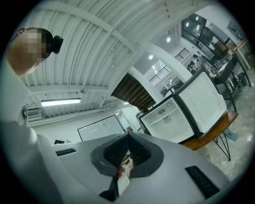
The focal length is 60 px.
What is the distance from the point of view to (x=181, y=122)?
1.792 feet

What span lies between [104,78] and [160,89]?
525.4 cm

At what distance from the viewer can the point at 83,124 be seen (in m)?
2.39

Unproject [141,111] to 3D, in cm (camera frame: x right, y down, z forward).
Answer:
(58.8, 41.7, 271.7)

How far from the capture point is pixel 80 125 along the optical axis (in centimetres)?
231.3

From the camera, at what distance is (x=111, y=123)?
1747 millimetres

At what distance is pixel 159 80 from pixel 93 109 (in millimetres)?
5916

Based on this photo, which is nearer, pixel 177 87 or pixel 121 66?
pixel 177 87

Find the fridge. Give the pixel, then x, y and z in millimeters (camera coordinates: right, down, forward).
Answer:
(165, 127), at (464, 321, 661)

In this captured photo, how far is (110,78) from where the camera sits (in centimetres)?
203.9

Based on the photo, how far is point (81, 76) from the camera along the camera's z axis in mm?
1336

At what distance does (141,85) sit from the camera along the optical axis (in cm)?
261.9

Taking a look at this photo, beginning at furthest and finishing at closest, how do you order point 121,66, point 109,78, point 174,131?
point 109,78 → point 121,66 → point 174,131

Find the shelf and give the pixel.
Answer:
(162,116)

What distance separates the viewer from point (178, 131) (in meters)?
0.56

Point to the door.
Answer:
(201,99)

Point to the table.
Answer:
(211,135)

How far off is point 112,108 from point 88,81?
2502 mm

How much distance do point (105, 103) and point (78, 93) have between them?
137.4cm

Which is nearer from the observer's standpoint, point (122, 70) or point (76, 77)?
point (76, 77)

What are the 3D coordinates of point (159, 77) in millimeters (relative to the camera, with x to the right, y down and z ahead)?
(2960, -2399, 5203)
